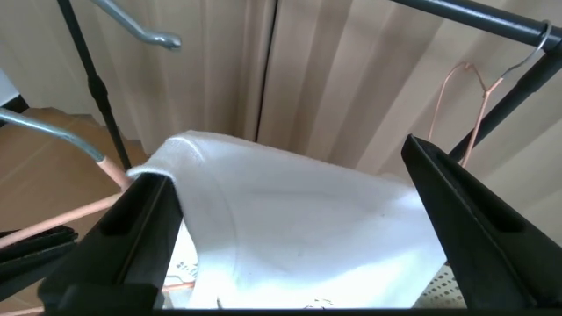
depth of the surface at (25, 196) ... 131 centimetres
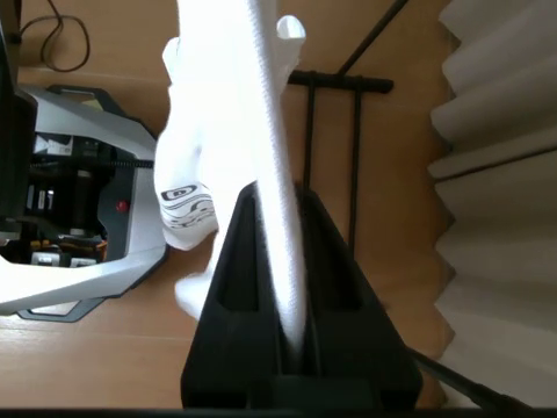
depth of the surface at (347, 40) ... 129 centimetres
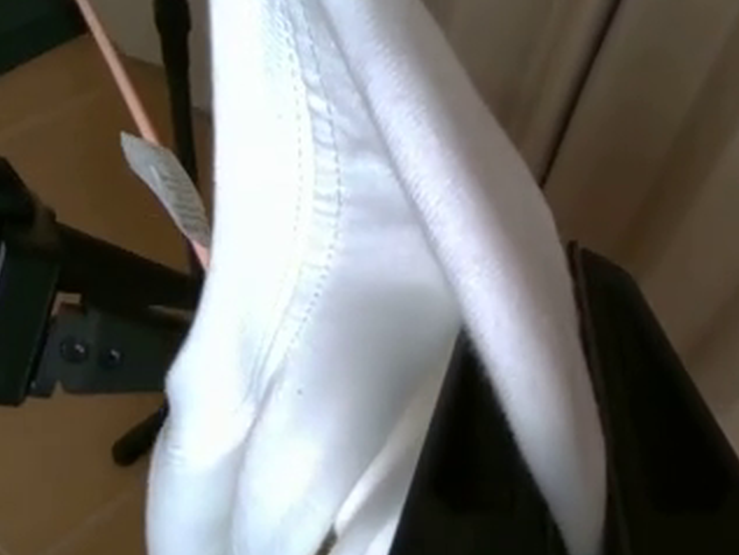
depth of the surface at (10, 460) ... 131 centimetres
